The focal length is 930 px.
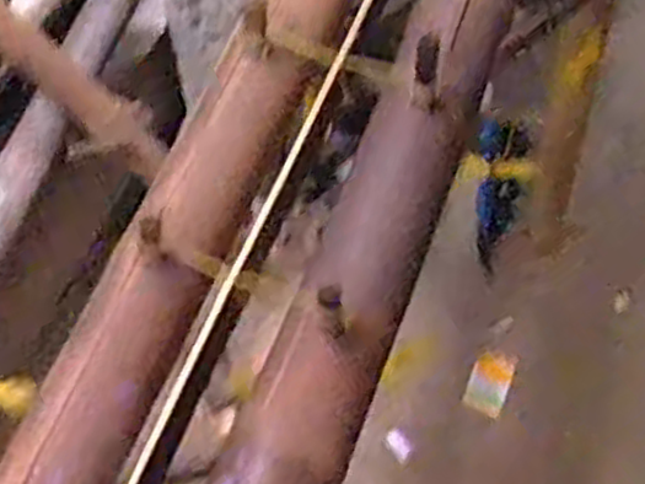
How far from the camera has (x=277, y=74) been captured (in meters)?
0.678

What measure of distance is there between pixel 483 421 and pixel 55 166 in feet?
2.571

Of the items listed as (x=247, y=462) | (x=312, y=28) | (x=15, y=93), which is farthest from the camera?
(x=15, y=93)

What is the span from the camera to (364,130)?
26.26 inches

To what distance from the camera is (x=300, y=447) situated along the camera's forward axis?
1.825 feet

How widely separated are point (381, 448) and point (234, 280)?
1.004 meters

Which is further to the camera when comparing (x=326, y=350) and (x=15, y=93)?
(x=15, y=93)

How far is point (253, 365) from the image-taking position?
21.99 inches

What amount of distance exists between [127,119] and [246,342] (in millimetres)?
757

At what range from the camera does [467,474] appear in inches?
59.94

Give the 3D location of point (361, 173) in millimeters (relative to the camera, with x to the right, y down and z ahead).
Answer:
(27, -48, 654)

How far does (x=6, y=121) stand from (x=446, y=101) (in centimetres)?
71.5

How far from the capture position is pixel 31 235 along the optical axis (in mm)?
1220

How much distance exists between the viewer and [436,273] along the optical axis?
1.985 m

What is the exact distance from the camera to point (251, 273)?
576mm

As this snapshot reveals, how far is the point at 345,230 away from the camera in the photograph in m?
0.636

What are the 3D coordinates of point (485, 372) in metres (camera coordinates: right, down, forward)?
(0.273, 0.219, 1.593)

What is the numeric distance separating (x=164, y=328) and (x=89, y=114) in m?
0.722

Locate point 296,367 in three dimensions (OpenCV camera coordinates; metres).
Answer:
(-0.016, 0.076, 0.564)

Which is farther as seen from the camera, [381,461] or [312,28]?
[381,461]

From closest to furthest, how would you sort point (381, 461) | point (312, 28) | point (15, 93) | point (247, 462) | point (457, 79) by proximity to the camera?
1. point (247, 462)
2. point (457, 79)
3. point (312, 28)
4. point (15, 93)
5. point (381, 461)

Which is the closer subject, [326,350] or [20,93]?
[326,350]

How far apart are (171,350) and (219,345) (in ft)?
0.132
